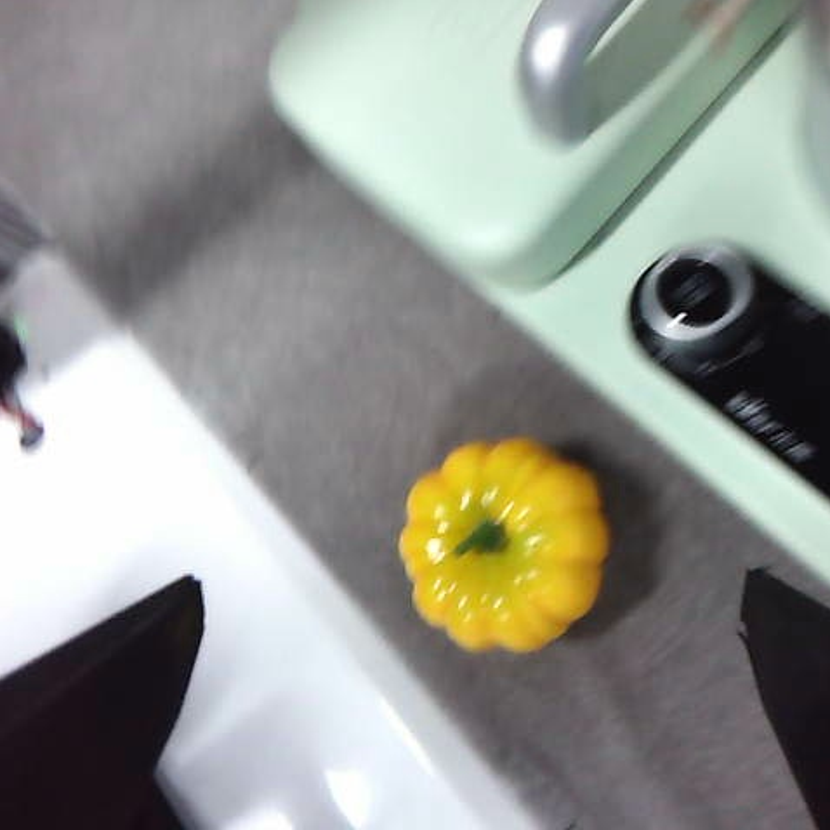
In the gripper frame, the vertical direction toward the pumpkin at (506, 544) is down.
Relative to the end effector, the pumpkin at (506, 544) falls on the right.
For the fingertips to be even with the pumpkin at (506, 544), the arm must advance 14.1cm.
